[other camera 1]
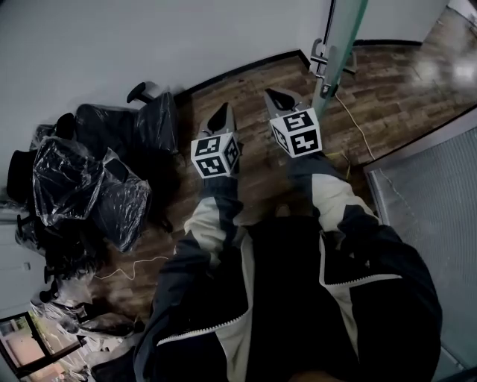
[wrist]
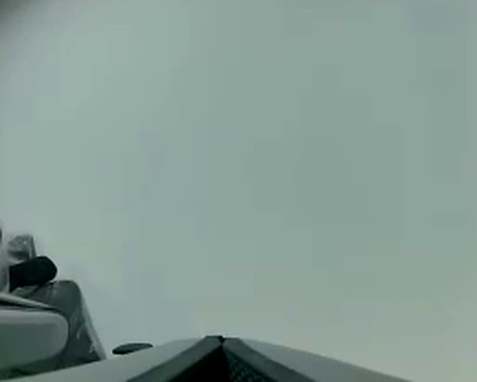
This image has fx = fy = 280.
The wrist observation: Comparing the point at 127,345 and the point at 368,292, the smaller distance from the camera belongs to the point at 368,292.
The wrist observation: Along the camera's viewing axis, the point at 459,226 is 75.3 centimeters out.
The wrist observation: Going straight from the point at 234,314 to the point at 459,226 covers 81.2 centimeters.
